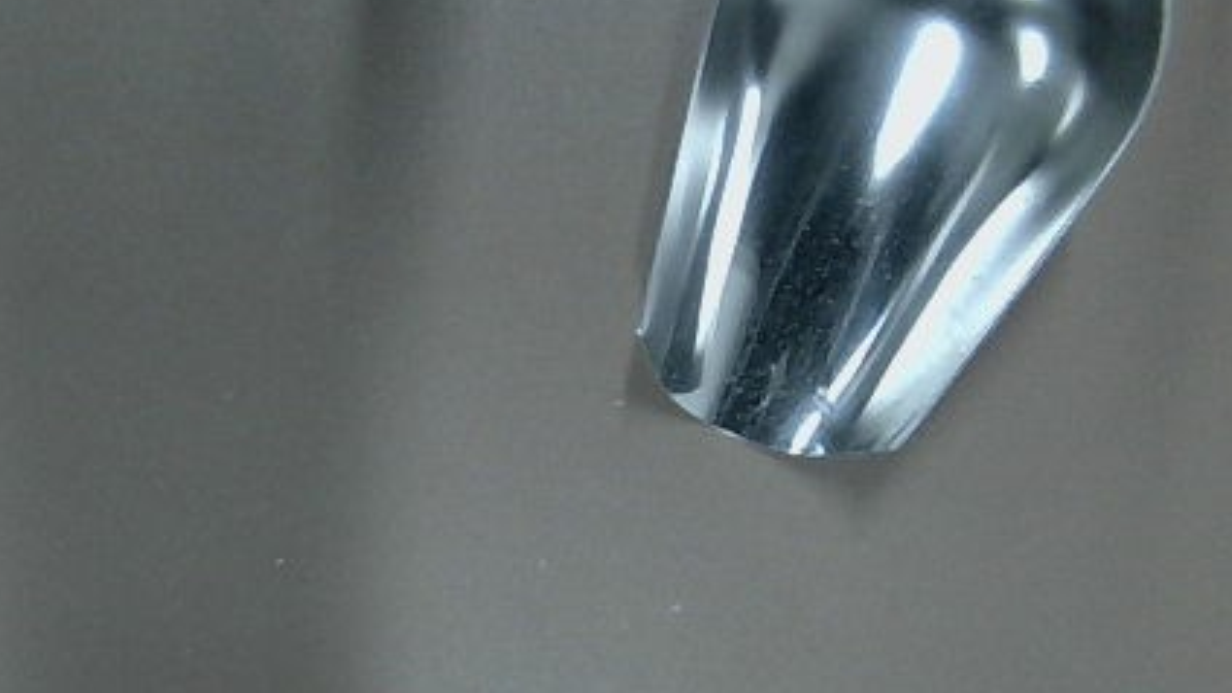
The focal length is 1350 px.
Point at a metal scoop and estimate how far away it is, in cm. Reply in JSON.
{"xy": [904, 112], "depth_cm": 30.5}
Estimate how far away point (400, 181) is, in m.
0.335
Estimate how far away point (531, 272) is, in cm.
33.7
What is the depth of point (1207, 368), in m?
0.339
